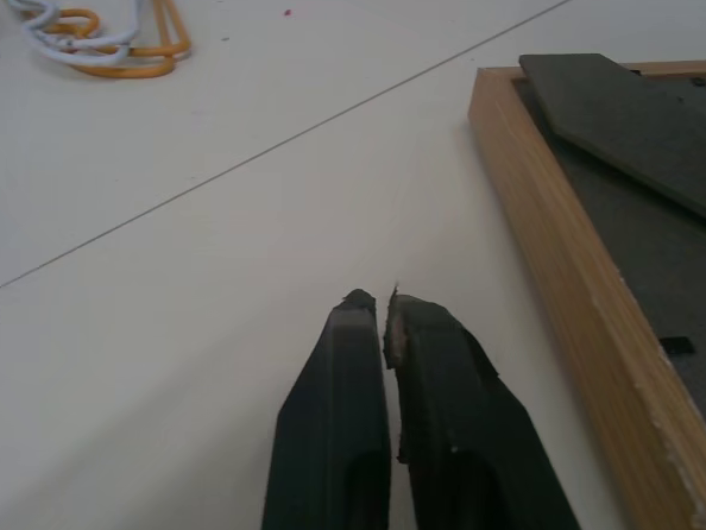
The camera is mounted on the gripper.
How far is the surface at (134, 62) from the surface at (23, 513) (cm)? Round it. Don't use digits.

eighteen centimetres

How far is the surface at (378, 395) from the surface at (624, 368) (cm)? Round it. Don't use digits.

six centimetres

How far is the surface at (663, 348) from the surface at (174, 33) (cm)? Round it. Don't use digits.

twenty-three centimetres

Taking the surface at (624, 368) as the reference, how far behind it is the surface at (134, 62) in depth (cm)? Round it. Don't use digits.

eleven centimetres

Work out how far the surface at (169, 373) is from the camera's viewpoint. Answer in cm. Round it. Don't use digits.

eleven centimetres

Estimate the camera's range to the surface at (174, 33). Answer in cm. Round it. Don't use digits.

twenty-two centimetres

